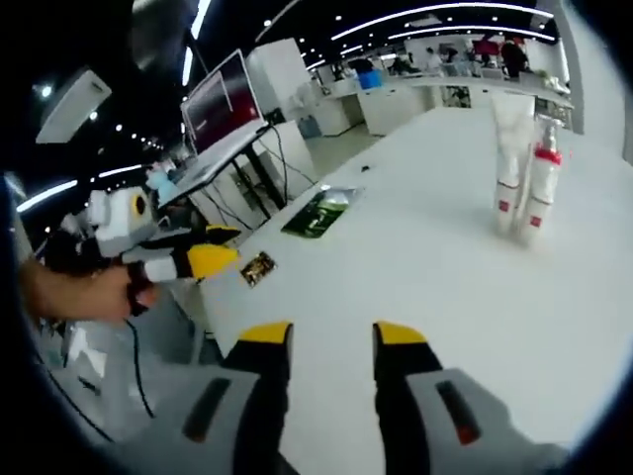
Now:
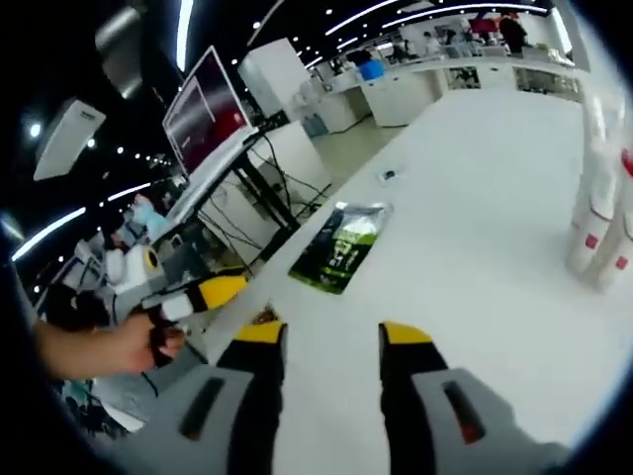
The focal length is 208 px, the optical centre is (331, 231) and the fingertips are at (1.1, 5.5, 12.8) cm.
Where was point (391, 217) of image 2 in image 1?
[363, 197]
